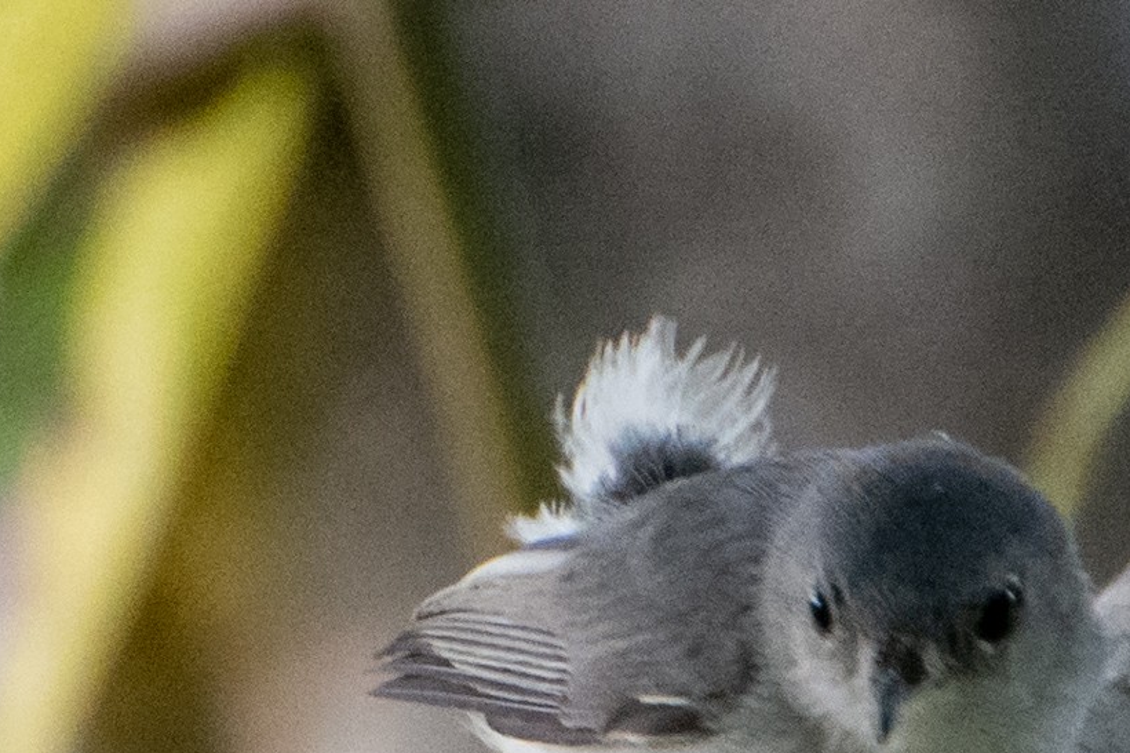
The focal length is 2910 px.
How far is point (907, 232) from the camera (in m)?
0.290
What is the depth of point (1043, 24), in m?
0.284
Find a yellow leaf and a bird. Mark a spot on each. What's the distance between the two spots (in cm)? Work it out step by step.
Yellow leaf: pixel (124, 440), depth ≈ 25.8 cm
Bird: pixel (757, 668), depth ≈ 24.2 cm
Difference across the image ≈ 5.9 cm
Depth difference = 25.8 − 24.2 = 1.6 cm
Distance = √(difference across the image² + depth difference²) = √(5.9² + 1.6²) = 6.1 cm
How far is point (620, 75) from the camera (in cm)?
29.6
